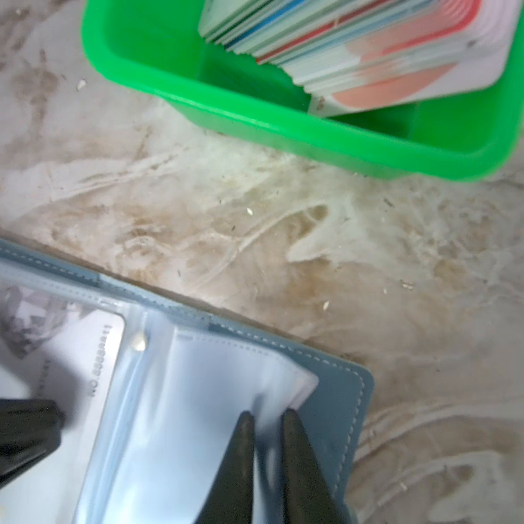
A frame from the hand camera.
(1) If the glossy green plastic tray seen at (x=472, y=148) must leave the photo by the nearest side, which way does it travel, left or right?
Solution: right
(2) Would cropping away the right half of the photo leave the part of the glossy green plastic tray seen at (x=472, y=148) in it?
Solution: no
